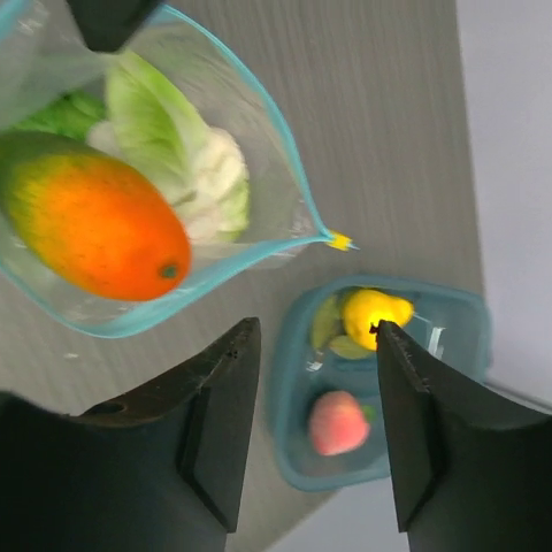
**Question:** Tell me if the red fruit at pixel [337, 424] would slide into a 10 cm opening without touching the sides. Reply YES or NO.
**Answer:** YES

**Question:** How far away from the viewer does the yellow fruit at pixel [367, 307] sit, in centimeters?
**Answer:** 54.6

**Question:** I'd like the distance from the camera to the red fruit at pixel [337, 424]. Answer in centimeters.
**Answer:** 52.7

